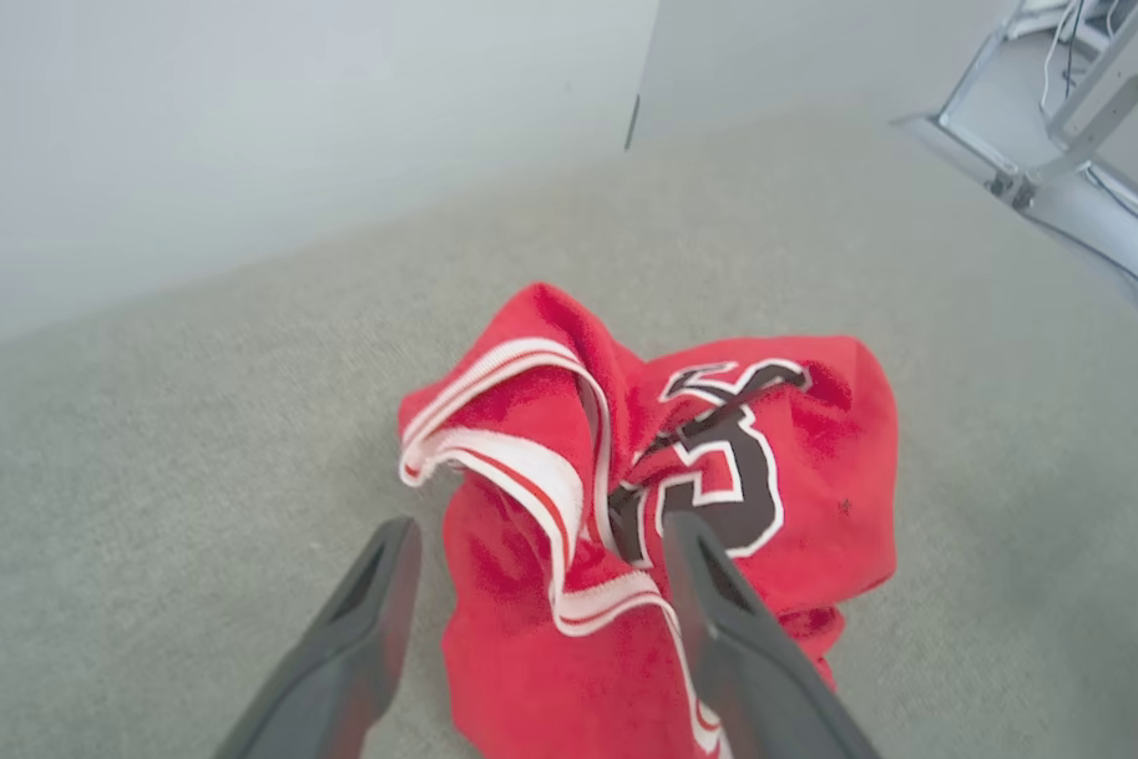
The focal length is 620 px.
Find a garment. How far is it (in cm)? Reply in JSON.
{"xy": [733, 431], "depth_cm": 19.3}
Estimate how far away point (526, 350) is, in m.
0.203
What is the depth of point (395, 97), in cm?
50.8
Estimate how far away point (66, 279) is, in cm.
44.5
